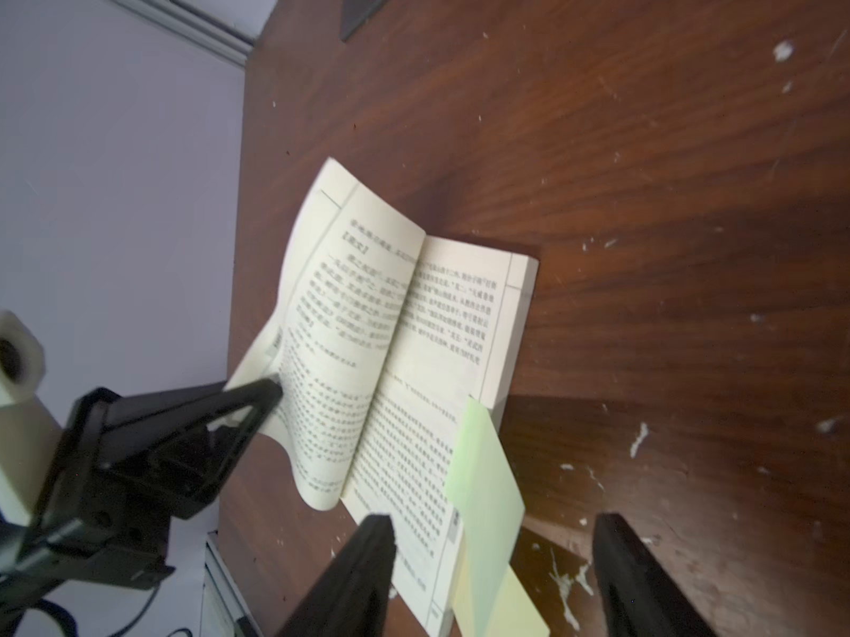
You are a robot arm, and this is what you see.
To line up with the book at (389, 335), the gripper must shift left.
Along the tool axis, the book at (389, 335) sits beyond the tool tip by 12 cm.
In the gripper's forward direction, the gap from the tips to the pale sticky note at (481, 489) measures 6 cm.
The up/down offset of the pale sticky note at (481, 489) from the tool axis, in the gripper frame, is 6 cm down.
